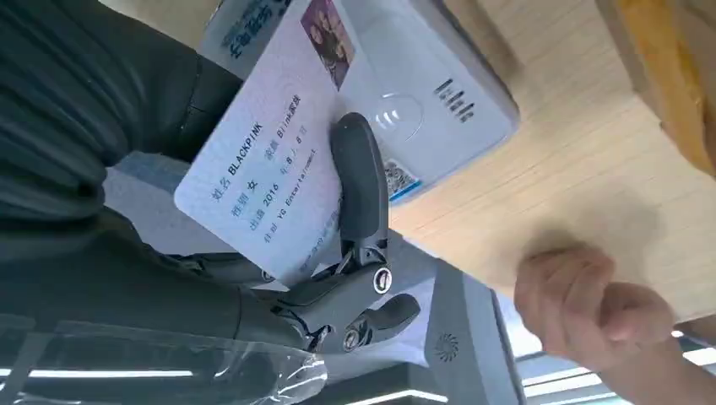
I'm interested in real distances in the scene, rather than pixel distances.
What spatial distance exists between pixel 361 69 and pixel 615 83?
13.4 centimetres

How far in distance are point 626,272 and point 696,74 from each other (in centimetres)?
31.9

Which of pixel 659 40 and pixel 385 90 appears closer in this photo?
pixel 659 40

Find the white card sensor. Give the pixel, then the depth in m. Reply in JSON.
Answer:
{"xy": [421, 94], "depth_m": 0.153}

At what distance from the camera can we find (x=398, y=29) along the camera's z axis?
0.432ft

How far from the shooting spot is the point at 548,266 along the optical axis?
298mm

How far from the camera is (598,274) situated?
0.267 metres

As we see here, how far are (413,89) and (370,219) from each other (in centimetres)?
6.2

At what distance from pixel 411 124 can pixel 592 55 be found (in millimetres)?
91

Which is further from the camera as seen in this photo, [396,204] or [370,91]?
[396,204]

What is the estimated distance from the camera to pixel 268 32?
0.443ft

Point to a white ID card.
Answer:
(271, 161)

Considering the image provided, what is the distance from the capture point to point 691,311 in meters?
0.444

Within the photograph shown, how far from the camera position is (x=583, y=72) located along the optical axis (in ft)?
0.574

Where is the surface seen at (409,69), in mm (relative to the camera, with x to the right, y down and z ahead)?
(20, -54, 144)

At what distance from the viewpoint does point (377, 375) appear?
2771 mm

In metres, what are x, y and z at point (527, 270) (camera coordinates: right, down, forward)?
(0.147, 0.057, 0.318)

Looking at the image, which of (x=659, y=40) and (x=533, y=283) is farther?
(x=533, y=283)

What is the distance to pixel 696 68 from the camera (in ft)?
0.339
